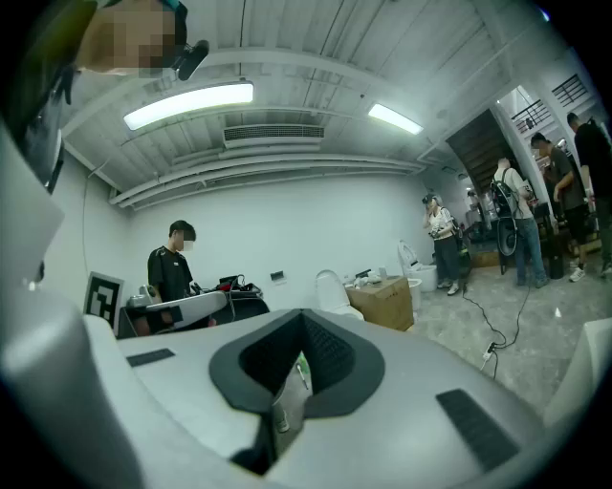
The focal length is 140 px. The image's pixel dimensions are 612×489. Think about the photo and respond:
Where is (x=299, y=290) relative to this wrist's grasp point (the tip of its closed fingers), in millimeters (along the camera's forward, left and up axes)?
(1833, 66, -639)

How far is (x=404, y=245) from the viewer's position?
8.254ft

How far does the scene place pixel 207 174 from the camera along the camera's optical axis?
1.582 meters

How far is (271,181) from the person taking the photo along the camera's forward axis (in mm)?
2143

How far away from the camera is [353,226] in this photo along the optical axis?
2366mm

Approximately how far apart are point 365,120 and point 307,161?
3.269 feet

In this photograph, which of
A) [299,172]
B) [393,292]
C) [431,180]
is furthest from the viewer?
[431,180]

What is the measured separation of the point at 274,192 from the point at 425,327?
2.699 m

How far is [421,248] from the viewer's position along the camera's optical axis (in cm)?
278.9

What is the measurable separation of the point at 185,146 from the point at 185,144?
0.039 meters

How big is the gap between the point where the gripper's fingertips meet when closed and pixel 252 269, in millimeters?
1892

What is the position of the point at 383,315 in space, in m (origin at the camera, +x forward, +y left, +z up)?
(1.337, -0.844, -0.802)

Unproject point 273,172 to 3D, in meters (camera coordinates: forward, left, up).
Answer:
(2.130, 0.490, 1.083)

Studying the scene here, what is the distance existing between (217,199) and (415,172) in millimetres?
4479

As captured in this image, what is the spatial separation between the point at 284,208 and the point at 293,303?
136.3cm

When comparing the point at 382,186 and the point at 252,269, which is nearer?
the point at 252,269

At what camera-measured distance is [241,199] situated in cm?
197.3

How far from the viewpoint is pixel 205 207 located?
1.811m

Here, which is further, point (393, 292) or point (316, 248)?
point (316, 248)

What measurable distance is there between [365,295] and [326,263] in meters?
0.792

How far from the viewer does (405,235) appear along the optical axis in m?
2.709

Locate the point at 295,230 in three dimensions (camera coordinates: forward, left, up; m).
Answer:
(2.093, 0.133, 0.151)

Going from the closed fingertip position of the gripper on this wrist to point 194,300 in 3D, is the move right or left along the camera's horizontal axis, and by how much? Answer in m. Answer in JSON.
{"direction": "left", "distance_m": 0.124}

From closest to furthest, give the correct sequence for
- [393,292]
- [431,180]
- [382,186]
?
[393,292], [382,186], [431,180]

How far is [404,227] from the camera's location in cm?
274.7

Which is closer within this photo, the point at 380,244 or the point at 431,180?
the point at 380,244

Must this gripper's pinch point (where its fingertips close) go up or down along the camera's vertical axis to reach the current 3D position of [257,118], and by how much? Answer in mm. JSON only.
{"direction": "up", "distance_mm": 1522}
